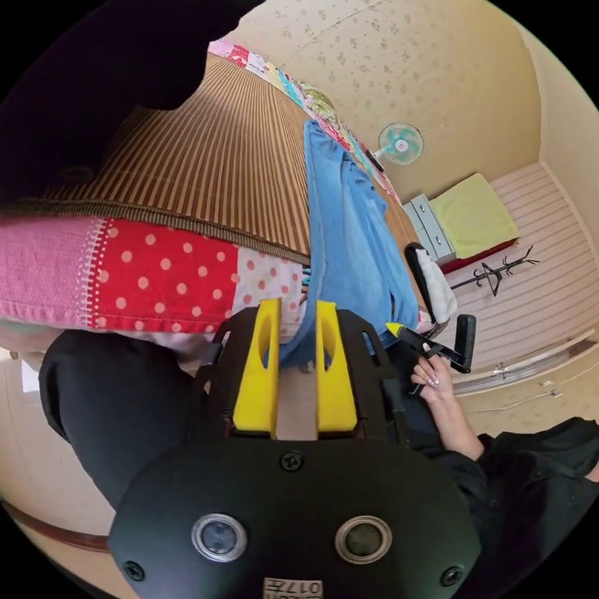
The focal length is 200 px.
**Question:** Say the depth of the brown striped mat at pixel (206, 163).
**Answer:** 21.6 cm

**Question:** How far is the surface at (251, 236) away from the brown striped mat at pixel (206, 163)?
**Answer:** 12.9 cm

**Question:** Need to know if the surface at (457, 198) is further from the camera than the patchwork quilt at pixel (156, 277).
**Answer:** Yep

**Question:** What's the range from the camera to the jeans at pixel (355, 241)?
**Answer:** 45.1 cm

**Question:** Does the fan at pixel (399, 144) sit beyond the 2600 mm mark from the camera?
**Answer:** Nope

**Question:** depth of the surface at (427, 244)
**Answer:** 232.6 cm

